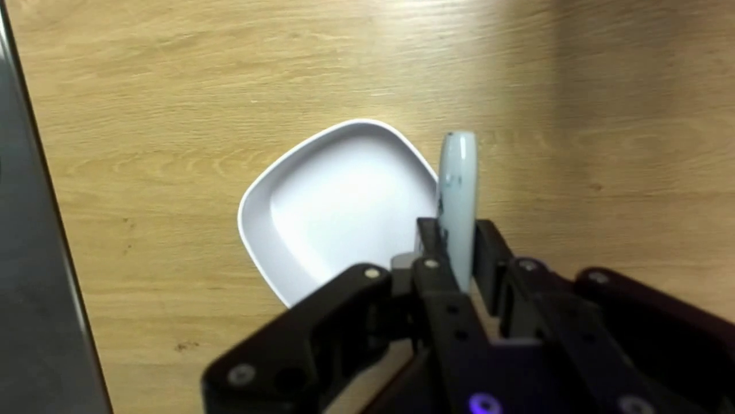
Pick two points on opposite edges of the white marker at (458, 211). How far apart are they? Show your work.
True span ≈ 1.4 cm
Opposite edges: (438, 210), (475, 212)
Span in pixels = √((475 − 438)² + (212 − 210)²) = 37 px
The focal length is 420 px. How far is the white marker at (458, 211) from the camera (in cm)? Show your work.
Distance = focal length × true span / span in pixels = 420 × 1.4 / 37 = 15.9 cm
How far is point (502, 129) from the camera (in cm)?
39.1
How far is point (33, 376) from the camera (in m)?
0.528
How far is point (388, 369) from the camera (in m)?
0.473
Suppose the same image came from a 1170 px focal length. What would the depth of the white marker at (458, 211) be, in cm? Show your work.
Distance = focal length × true span / span in pixels = 1170 × 1.4 / 37 = 44.3 cm
